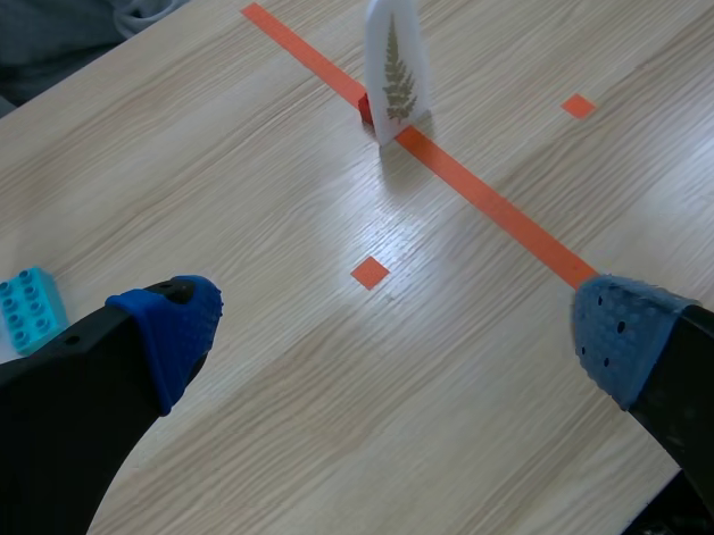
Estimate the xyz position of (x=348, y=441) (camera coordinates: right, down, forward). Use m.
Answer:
(-0.005, 0.107, 0.273)

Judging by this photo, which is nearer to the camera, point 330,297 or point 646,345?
point 646,345

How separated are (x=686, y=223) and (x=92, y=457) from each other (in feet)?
1.158

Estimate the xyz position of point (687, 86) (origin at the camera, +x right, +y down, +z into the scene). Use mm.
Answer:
(255, -140, 341)

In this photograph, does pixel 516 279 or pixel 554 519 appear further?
pixel 516 279

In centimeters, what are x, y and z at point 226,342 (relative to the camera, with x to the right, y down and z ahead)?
(-9.1, 5.3, 31.2)

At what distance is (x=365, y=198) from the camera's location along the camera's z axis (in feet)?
1.129

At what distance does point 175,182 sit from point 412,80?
211 millimetres

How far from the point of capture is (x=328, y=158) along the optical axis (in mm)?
366

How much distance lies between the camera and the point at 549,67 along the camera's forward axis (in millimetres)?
370

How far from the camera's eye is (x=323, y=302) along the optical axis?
31.4 centimetres

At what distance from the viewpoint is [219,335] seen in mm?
315

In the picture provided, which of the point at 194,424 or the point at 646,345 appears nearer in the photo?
the point at 646,345

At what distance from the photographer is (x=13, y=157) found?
0.425 m

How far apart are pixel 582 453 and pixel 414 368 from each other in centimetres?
10.7

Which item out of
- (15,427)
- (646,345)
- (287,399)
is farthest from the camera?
(287,399)

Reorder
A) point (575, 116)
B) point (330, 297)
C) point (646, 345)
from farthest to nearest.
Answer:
point (575, 116)
point (330, 297)
point (646, 345)

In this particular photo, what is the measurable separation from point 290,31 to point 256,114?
0.105 metres

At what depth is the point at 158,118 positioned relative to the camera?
1.363ft

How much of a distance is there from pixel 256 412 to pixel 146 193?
0.704 feet

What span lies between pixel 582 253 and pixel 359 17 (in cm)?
30.4

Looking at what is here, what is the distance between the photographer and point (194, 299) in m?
0.099

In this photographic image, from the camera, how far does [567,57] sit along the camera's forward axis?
37.1 cm
